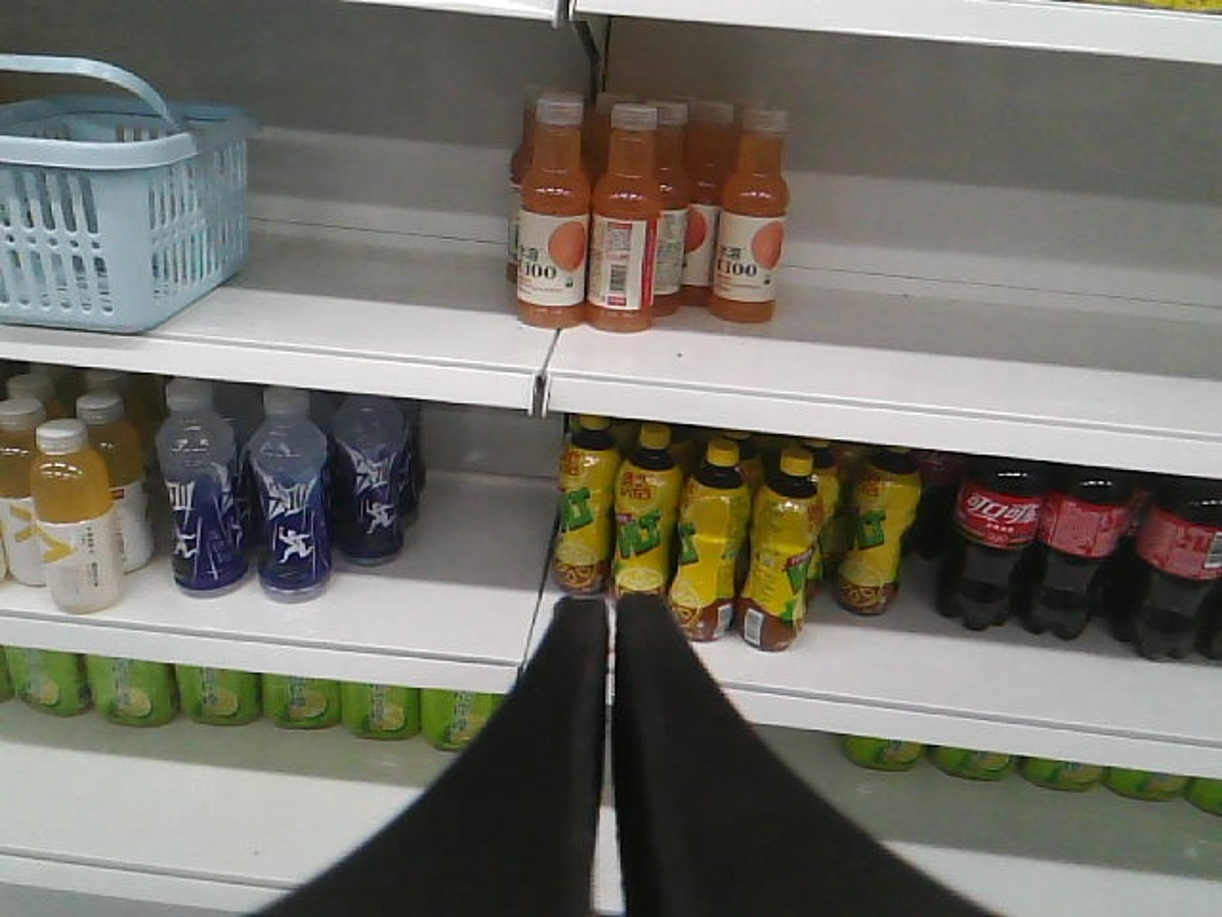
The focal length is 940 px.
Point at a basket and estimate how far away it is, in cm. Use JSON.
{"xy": [121, 190], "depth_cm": 71.7}
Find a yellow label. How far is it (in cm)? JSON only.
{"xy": [646, 495], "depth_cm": 91.7}
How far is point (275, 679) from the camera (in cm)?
111.7
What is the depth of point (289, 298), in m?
0.90
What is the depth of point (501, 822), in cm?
7.0
